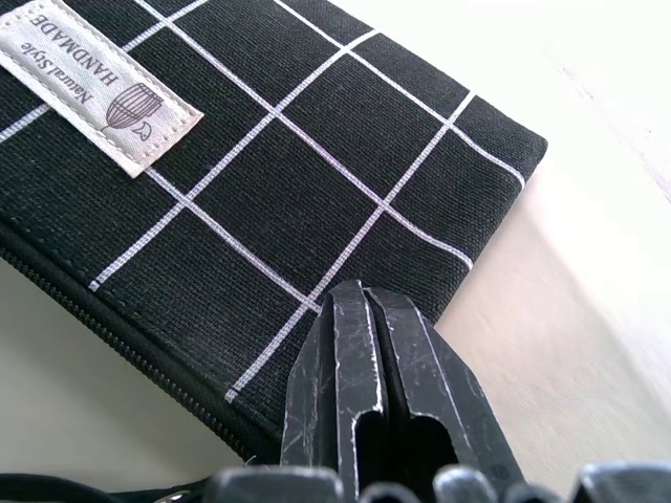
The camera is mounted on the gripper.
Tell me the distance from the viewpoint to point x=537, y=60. 17.9 cm
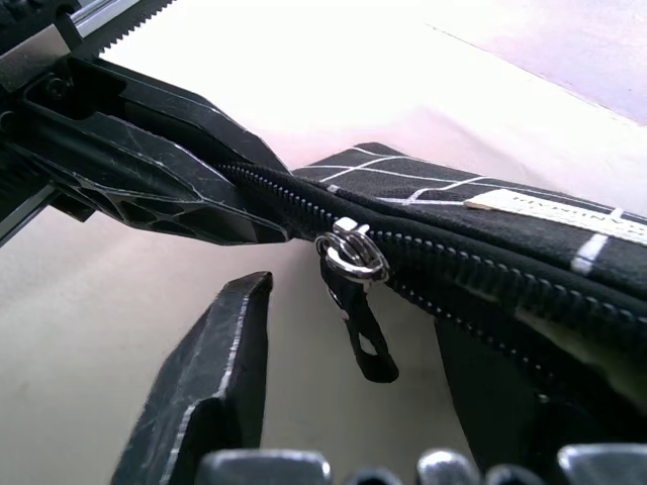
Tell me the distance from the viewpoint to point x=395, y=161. 12.2 cm
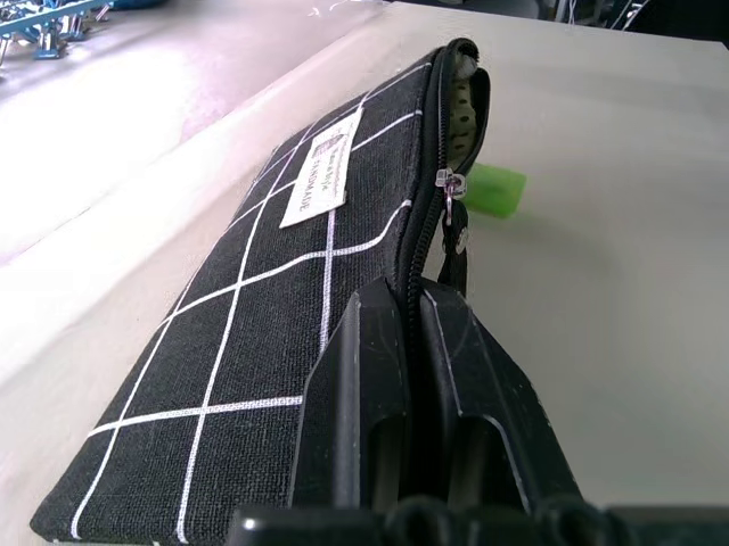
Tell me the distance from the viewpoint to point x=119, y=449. 12.4 cm
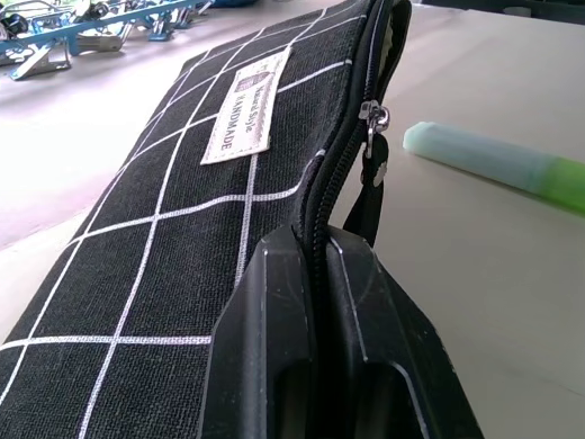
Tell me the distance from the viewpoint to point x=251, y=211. 12.1 cm
